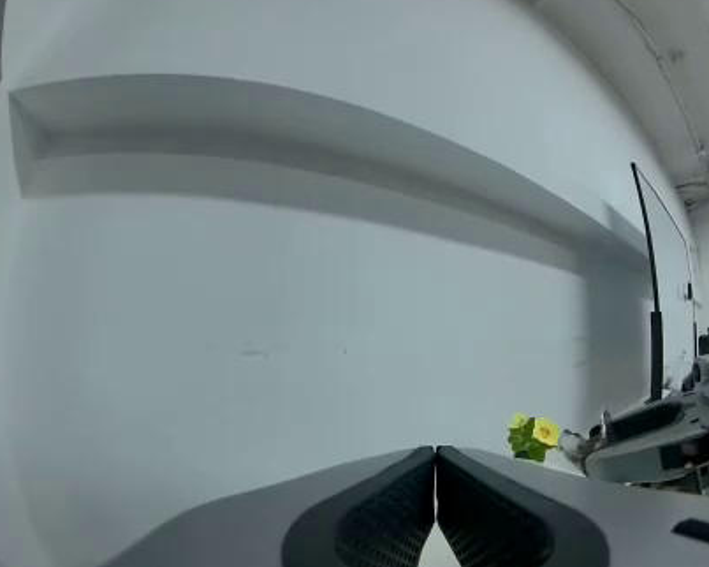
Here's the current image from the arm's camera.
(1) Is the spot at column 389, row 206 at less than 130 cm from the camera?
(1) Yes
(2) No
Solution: (1)
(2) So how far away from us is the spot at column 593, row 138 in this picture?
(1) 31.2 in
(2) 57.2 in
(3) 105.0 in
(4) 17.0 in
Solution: (1)
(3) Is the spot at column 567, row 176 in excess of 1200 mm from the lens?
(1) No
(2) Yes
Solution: (1)
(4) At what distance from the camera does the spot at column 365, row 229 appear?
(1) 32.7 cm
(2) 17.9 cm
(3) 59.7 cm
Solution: (3)
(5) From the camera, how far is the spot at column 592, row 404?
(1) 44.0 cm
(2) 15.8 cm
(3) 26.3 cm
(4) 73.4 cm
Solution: (4)
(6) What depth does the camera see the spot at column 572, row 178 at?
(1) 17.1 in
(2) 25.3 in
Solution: (2)
